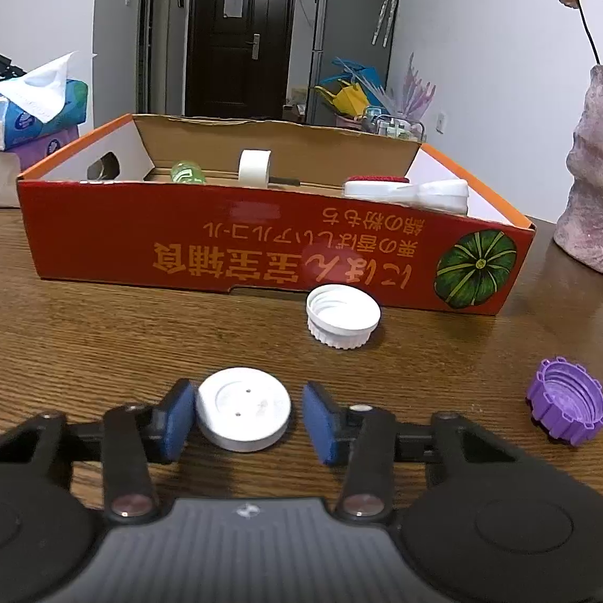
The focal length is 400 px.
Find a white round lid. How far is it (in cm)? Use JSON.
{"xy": [243, 405], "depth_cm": 14.6}
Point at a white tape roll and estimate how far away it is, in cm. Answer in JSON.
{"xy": [255, 164], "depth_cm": 35.4}
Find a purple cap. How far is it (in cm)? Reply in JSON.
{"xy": [570, 403], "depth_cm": 15.7}
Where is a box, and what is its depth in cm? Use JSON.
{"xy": [105, 214], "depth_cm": 21.0}
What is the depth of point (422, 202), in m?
0.170
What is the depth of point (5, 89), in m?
0.291
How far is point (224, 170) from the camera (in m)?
0.419
